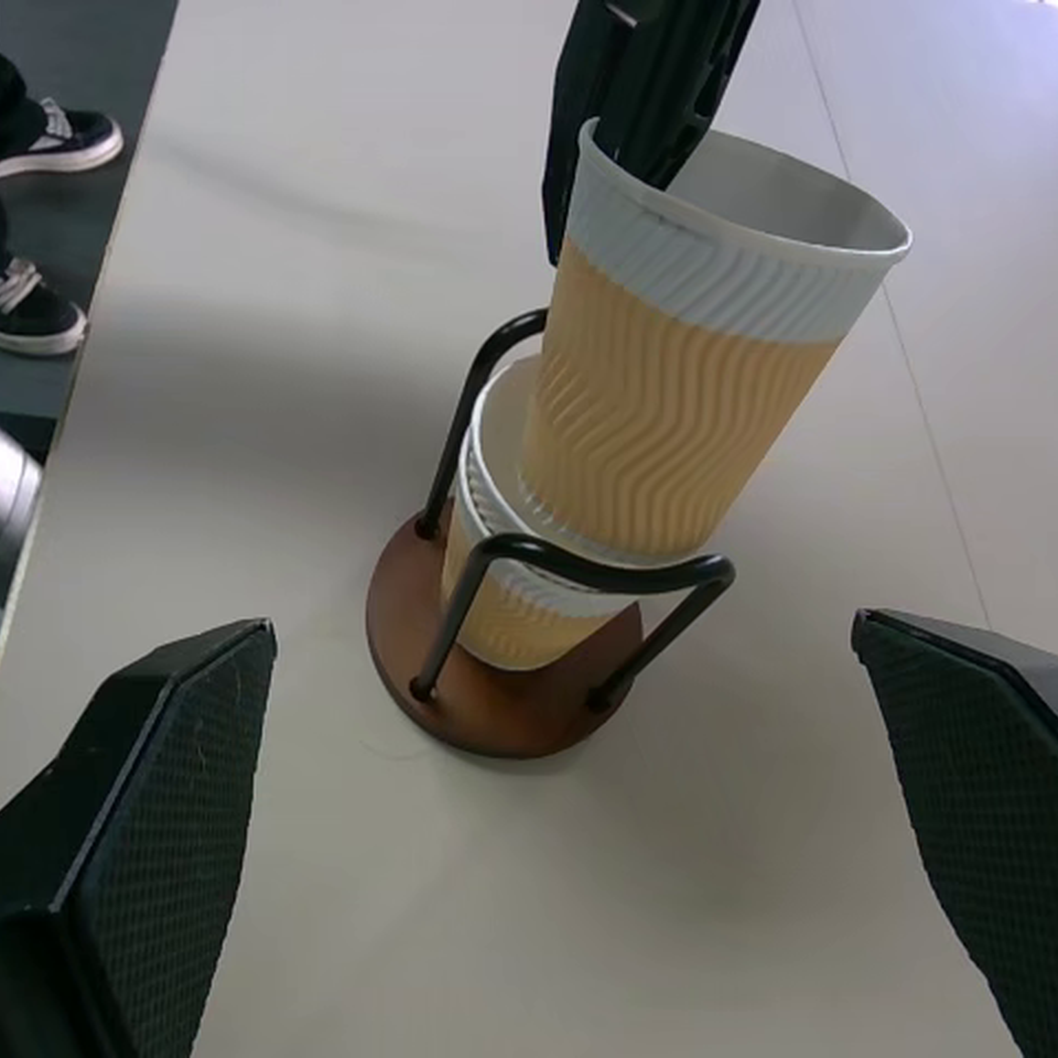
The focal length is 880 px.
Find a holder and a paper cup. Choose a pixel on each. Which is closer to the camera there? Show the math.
Holder: at (486, 710), depth ≈ 29.9 cm
Paper cup: at (706, 298), depth ≈ 16.5 cm
Depths: 16.5 < 29.9
Closer: paper cup
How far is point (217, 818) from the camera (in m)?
0.082
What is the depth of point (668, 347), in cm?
17.4
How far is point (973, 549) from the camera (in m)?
0.405
